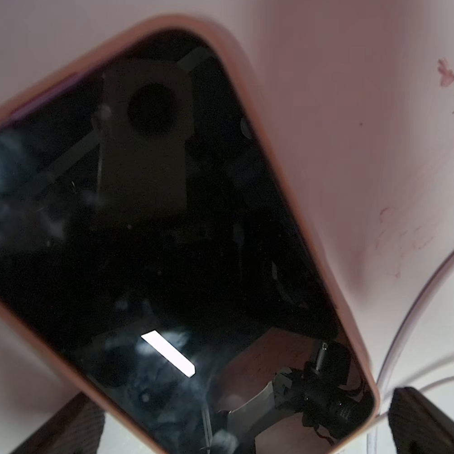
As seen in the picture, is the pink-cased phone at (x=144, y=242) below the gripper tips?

No.

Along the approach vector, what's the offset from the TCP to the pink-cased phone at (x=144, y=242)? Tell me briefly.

Looks like 0.9 centimetres.

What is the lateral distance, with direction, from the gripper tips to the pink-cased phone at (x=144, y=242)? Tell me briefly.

Something like 2.8 centimetres left.

